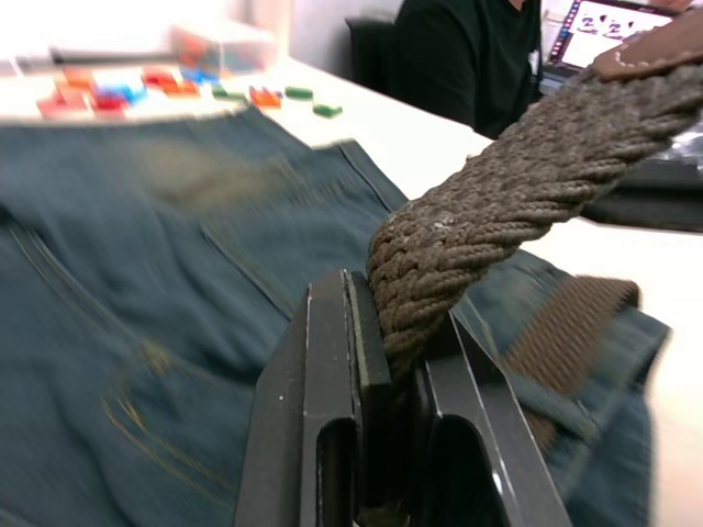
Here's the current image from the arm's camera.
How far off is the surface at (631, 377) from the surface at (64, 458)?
Somewhere around 9.5 in.

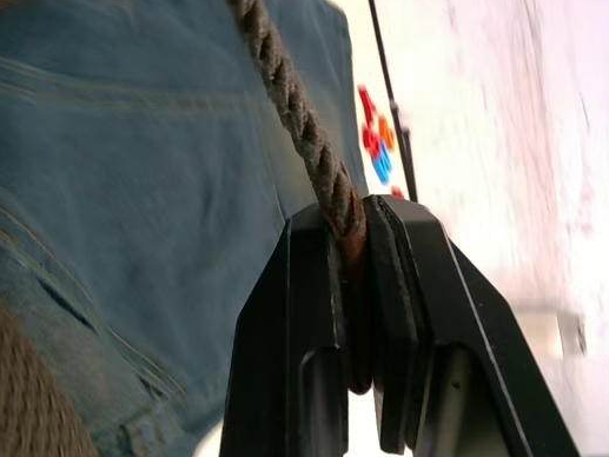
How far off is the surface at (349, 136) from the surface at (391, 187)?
Somewhere around 6.4 in.

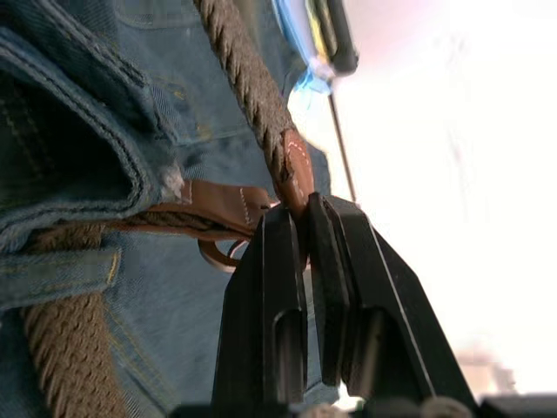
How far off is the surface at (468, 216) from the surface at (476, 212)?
Somewhere around 0.6 in.

